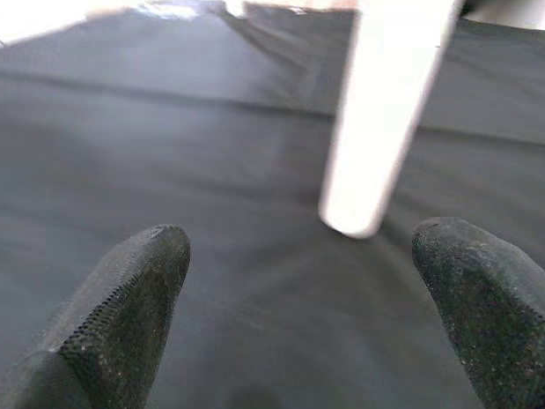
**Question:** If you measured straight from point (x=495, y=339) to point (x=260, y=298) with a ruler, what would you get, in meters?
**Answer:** Best guess: 0.143 meters.

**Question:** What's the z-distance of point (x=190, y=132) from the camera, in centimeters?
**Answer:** 32.7 centimeters, roughly.

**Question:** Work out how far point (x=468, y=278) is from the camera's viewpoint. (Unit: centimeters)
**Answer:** Depth: 7.7 centimeters.

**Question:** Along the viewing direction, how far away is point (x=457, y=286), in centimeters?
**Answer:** Approximately 8.2 centimeters.

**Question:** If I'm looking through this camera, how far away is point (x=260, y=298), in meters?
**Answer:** 0.202 meters, roughly.

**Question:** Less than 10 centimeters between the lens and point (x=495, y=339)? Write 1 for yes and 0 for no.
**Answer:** 1

